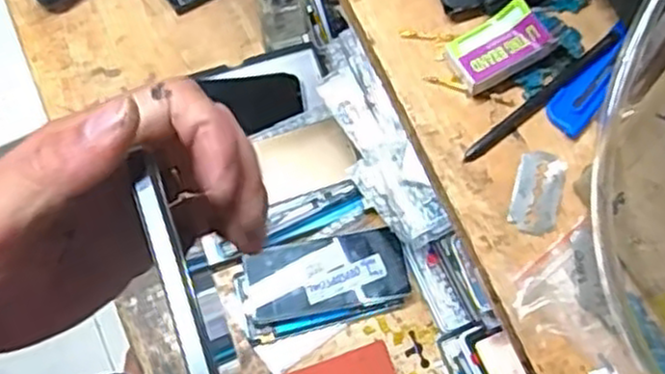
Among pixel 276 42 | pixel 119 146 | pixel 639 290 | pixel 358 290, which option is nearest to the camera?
pixel 119 146

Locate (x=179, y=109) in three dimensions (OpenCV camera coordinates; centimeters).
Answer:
(-5.3, -2.7, 26.2)

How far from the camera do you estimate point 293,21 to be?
0.81m

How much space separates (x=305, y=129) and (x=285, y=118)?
0.083 ft

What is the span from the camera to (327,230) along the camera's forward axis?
29.42 inches

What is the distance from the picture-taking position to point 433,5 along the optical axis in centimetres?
39.1

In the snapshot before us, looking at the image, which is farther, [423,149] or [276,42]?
[276,42]

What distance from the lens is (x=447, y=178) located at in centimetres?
36.1

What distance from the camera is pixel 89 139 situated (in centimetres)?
23.1

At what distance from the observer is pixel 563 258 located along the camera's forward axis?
343 millimetres

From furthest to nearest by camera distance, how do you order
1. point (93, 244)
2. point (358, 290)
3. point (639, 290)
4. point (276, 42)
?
point (276, 42) → point (358, 290) → point (639, 290) → point (93, 244)

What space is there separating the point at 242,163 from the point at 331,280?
461 millimetres

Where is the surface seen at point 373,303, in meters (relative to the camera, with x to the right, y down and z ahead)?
(0.040, 0.112, 0.713)

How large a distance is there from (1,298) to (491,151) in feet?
0.74

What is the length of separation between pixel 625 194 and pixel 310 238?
1.522 ft

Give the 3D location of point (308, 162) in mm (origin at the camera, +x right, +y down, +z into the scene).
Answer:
(-24, -25, 760)

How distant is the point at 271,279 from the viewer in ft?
2.39

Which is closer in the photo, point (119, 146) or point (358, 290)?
point (119, 146)

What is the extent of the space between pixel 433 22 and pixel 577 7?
7.6cm

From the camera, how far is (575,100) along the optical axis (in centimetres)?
36.7

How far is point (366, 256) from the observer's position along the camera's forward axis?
732mm

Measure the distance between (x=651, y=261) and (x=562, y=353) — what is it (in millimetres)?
56

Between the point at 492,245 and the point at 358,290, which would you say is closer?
the point at 492,245
